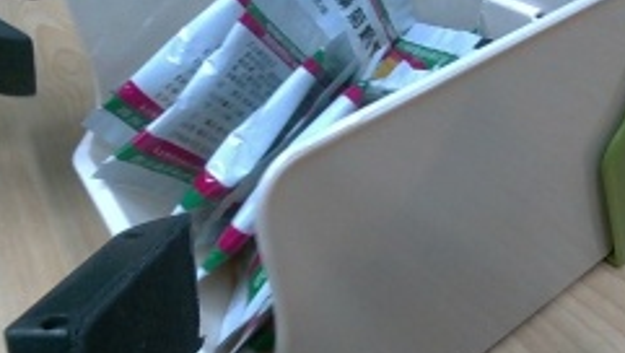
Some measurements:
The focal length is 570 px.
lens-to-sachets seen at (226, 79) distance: 18.3 centimeters
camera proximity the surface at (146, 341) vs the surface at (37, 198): the surface at (146, 341)
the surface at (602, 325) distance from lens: 17.8 centimeters
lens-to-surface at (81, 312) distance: 6.5 centimeters
